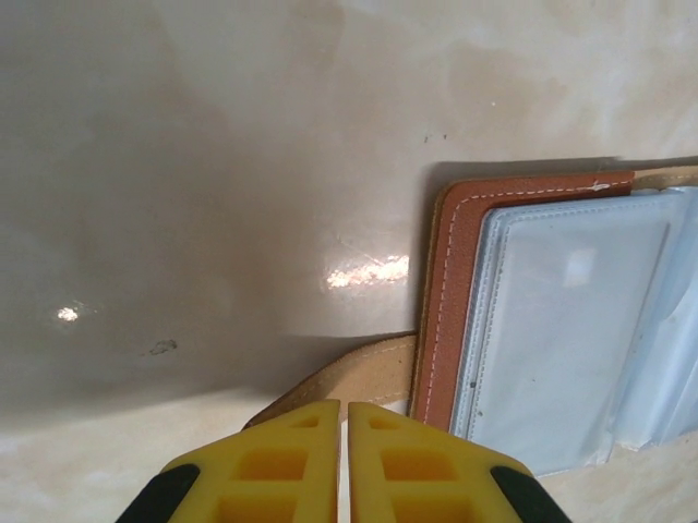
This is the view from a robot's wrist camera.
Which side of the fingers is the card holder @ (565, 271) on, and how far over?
Probably 2.3 in right.
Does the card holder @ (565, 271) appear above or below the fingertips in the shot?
In the shot, the card holder @ (565, 271) is above the fingertips.
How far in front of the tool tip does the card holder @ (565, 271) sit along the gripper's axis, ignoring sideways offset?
About 1.2 in, forward only.
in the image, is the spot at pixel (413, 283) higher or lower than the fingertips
In the image, the spot at pixel (413, 283) appears higher than the fingertips.
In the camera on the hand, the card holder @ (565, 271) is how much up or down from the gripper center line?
About 0.8 in up.
